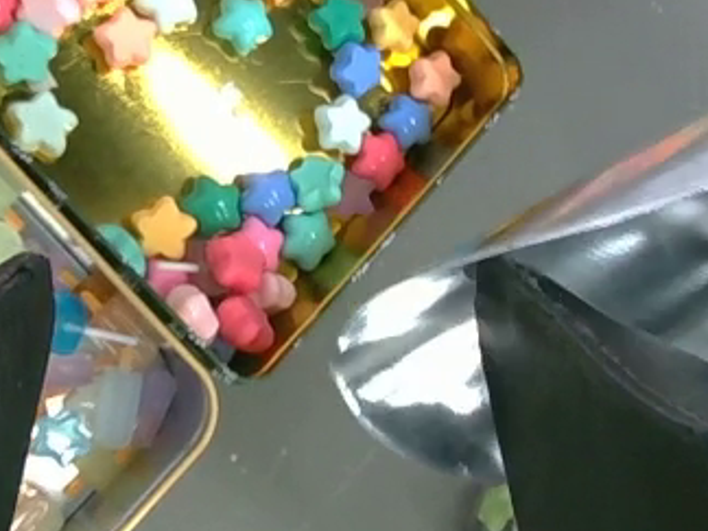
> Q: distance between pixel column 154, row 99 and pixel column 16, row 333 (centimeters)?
20.5 centimeters
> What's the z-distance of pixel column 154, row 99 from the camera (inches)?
12.4 inches
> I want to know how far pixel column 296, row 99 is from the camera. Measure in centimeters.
34.1 centimeters
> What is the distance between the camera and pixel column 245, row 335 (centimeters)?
30.2 centimeters
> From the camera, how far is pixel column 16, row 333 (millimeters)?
124 millimeters
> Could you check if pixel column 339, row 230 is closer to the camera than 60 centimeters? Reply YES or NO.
YES
